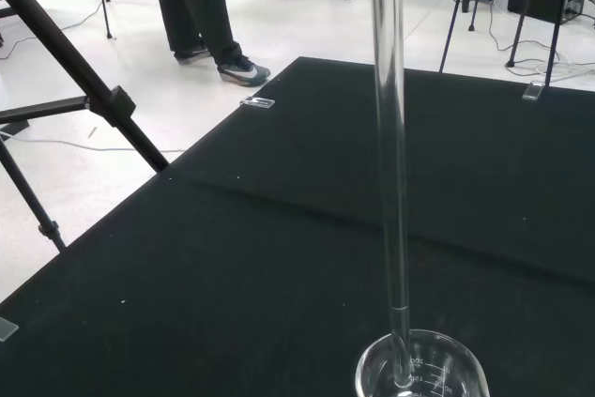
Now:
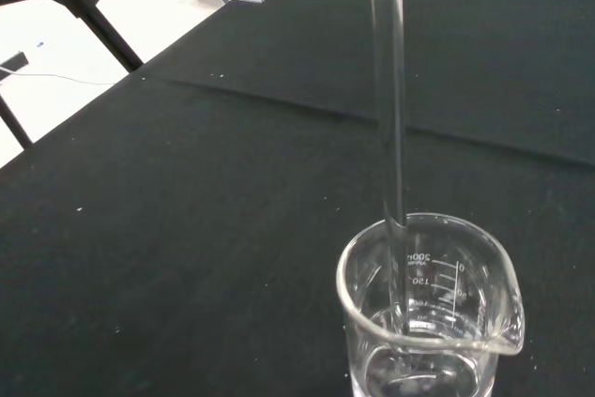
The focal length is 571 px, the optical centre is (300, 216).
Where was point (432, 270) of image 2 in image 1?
[425, 371]
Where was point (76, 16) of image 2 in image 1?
[112, 125]
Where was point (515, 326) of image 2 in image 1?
out of view
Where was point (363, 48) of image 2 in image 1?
[360, 156]
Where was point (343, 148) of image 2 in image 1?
[346, 249]
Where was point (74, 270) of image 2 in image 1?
[122, 358]
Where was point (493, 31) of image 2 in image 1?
[469, 145]
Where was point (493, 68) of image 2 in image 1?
[470, 179]
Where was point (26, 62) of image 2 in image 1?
[27, 125]
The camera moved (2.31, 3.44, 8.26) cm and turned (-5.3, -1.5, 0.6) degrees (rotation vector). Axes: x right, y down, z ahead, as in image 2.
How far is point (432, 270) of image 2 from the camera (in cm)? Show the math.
In image 1: (425, 371)
Lens distortion: small
Corrected for the turn = (425, 371) rotated by (5.3, 1.5, -0.6) degrees = (439, 315)
Parallax in y = 315 - 270 = 45 px
Pixels from centre = 315 - 216 = 99 px
Depth = (focal length × move down - pixels from centre × move ahead) / parallax = (571 × 3.44 - 99 × 8.26) / 45 = (1964.24 - 817.74) / 45 = 1146.5 / 45 = 25.5 cm
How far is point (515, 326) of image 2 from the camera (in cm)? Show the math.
In image 1: out of view, so can't triangulate
Estimated depth ≈ 20.7 cm
